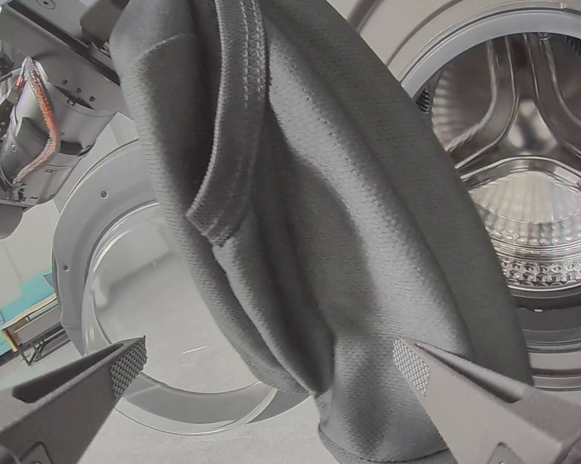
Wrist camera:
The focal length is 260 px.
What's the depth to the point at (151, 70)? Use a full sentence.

From the lens, the point at (151, 70) is about 64 millimetres away.

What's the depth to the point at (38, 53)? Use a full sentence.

From the lens, the point at (38, 53) is about 70 millimetres away.

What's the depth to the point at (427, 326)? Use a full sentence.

From the lens, the point at (427, 326) is about 89 millimetres away.

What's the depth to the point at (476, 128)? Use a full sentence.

From the lens, the point at (476, 128) is about 402 millimetres away.

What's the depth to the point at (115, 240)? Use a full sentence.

From the lens, the point at (115, 240) is about 272 millimetres away.

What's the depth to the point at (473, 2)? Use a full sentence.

From the lens, the point at (473, 2) is about 132 millimetres away.

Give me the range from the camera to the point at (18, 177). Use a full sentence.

The camera sees the point at (18, 177) at a depth of 116 millimetres.

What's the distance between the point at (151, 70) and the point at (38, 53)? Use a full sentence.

The direct distance between the point at (151, 70) and the point at (38, 53) works out to 76 millimetres.

